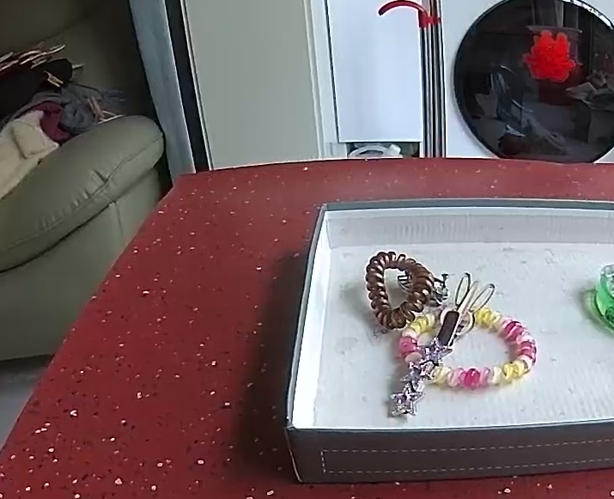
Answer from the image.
Q1. How far does the silver star clip located at (415, 378) lie from the point of view of this shot? Measure in millimeters.
A1. Approximately 246 mm.

Q2. How far does the grey tray located at (565, 451) lie from the point of view of this shot? Measure in millimeters.
A2. Approximately 188 mm.

Q3. How far does the green sofa located at (24, 202) lie from the point of view of this shot? Measure in millimeters.
A3. Approximately 905 mm.

Q4. How far does the spot at pixel (94, 58) lie from the point of view of this shot? Measure in millimeters.
A4. Approximately 1315 mm.

Q5. How far does the spot at pixel (443, 279) lie from the point of view of this shot? Measure in millimeters.
A5. Approximately 306 mm.

Q6. How far does the spot at pixel (240, 327) lie from the point of view of this shot? Measure in millimeters.
A6. Approximately 323 mm.

